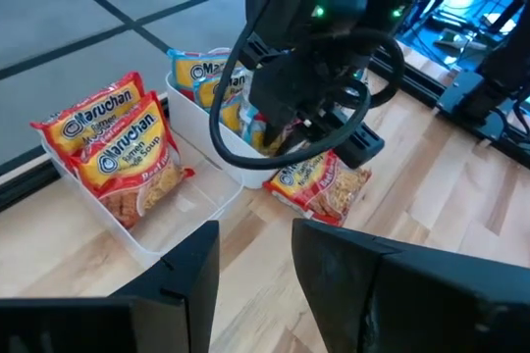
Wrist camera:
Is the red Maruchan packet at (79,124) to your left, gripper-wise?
Yes.
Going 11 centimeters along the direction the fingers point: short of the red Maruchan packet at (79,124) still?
Yes.
